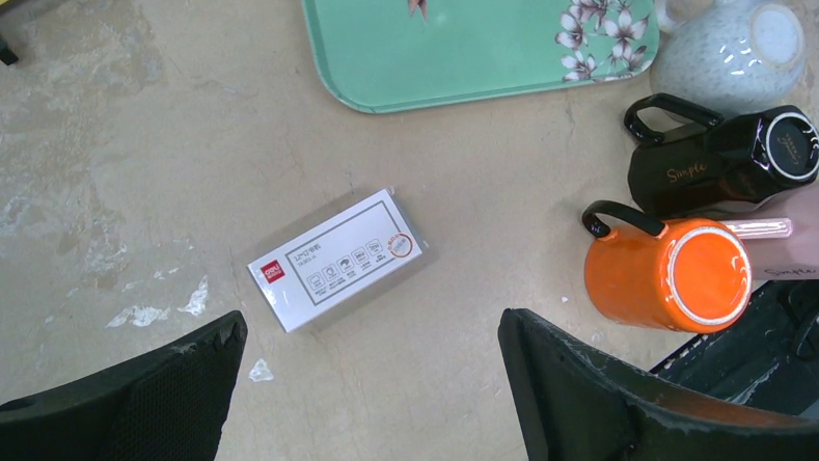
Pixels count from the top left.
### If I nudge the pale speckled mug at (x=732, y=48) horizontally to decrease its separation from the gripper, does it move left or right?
left

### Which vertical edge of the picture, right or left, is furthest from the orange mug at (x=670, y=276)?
left

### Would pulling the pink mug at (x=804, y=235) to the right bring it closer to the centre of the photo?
no

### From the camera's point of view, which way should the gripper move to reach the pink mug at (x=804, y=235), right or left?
right

